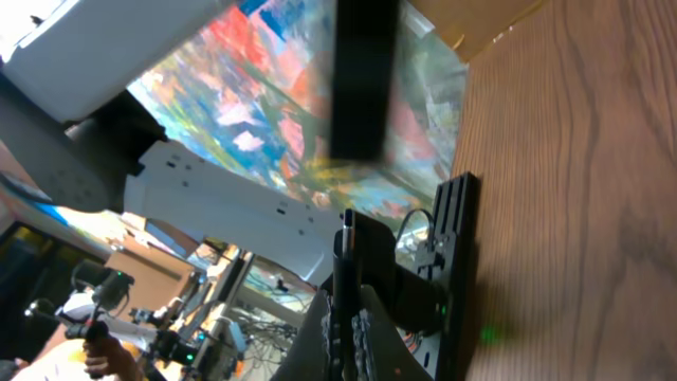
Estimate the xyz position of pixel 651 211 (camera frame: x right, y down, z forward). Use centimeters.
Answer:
(25.6, 1.8, 27.6)

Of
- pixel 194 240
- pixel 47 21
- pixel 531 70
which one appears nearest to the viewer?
pixel 47 21

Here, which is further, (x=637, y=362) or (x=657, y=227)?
(x=657, y=227)

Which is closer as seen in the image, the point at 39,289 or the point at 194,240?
the point at 194,240

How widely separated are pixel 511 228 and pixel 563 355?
0.474 ft

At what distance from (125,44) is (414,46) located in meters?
0.666

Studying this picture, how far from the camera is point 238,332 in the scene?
1.240m

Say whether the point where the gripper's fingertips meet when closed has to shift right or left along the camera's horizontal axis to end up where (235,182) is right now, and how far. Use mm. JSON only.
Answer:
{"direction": "left", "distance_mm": 89}

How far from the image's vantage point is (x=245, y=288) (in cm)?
145.2

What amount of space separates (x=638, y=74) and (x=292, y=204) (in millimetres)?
380

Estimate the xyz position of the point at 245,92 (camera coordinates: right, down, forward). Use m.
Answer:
(-0.274, -0.294, 1.050)

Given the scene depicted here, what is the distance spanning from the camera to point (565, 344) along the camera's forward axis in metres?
0.277

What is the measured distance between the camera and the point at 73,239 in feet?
12.877

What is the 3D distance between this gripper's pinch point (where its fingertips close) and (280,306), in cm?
153.4

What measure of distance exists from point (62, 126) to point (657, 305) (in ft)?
1.454

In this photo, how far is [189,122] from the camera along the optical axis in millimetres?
1277

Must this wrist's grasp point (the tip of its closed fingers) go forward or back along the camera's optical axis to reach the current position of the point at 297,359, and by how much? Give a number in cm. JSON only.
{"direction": "back", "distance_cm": 3.4}

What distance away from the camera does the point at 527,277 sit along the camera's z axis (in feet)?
1.107

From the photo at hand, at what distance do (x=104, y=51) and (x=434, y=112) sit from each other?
788 millimetres

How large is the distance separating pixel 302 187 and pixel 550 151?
106.4 centimetres

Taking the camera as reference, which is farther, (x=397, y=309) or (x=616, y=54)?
(x=616, y=54)

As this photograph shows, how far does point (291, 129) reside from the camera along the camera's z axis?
111.9cm

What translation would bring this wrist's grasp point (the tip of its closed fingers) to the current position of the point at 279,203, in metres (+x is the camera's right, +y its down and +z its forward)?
(-0.051, -0.021, 0.221)

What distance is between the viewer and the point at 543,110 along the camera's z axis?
1.461 feet

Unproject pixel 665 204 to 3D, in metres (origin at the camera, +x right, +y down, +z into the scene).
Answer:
(0.262, 0.013, 0.270)

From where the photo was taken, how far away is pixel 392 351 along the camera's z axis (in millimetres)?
61

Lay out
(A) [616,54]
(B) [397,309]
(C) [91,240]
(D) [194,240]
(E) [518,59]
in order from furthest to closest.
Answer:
(C) [91,240] → (D) [194,240] → (E) [518,59] → (A) [616,54] → (B) [397,309]
